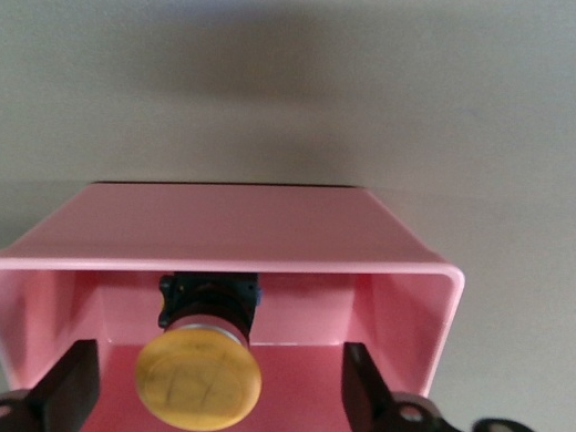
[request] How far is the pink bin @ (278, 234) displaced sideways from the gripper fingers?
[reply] 2 centimetres right
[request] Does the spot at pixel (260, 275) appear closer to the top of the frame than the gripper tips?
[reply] yes
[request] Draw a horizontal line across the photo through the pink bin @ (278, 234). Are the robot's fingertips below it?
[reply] yes
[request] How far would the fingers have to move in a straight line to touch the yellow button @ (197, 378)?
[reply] 4 centimetres
